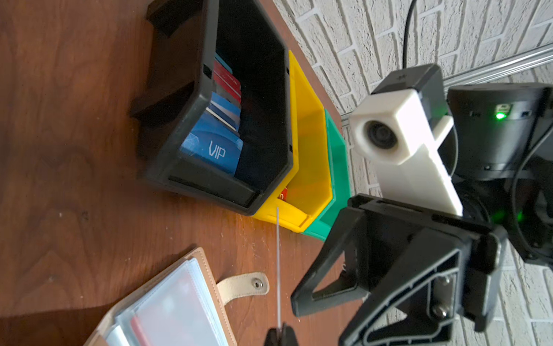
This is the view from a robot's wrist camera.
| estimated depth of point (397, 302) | 122 millimeters. |
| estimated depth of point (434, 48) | 670 millimeters. |
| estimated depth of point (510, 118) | 186 millimeters. |
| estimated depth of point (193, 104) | 152 millimeters. |
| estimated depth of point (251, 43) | 281 millimeters. |
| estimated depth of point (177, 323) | 176 millimeters. |
